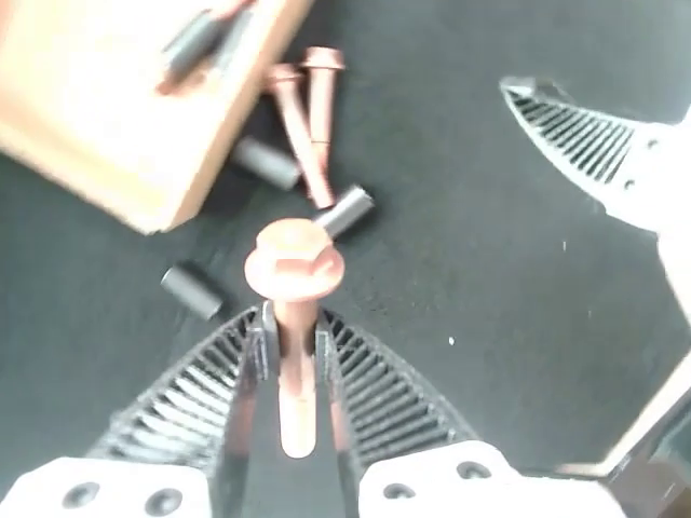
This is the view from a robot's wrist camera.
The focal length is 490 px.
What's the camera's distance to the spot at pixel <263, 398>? 29.0 cm.
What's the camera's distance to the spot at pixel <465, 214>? 26.2 cm.
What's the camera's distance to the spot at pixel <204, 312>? 27.9 cm.
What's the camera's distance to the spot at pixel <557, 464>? 27.8 cm.
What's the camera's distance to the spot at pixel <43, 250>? 29.3 cm.
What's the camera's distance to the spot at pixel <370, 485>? 7.7 cm.
